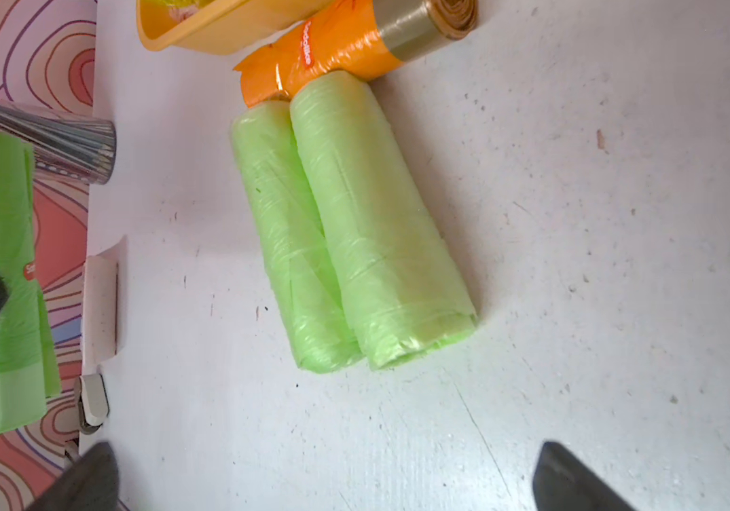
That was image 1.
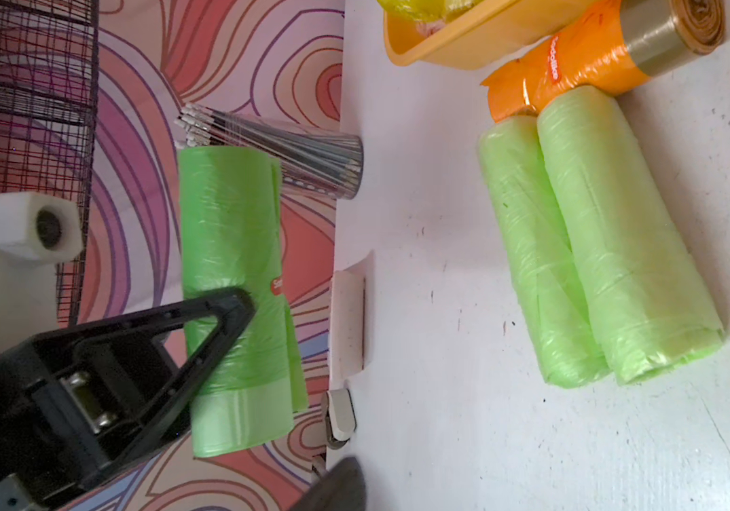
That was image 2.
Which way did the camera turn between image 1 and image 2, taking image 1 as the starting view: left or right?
left
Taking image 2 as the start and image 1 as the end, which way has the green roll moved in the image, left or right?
left
